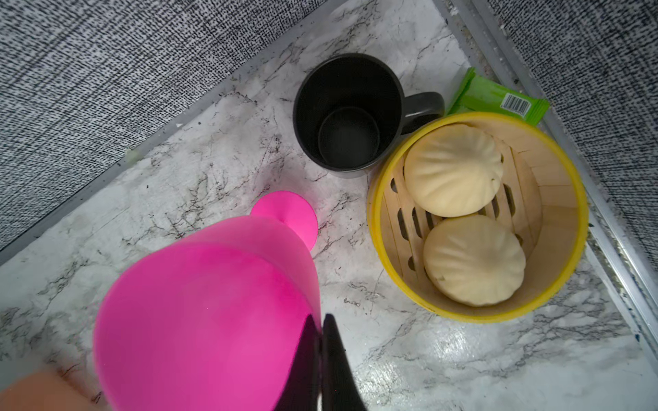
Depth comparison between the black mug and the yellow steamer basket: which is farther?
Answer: the black mug
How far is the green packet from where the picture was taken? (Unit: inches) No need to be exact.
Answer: 9 inches
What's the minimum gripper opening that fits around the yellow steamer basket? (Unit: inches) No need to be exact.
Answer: 6 inches
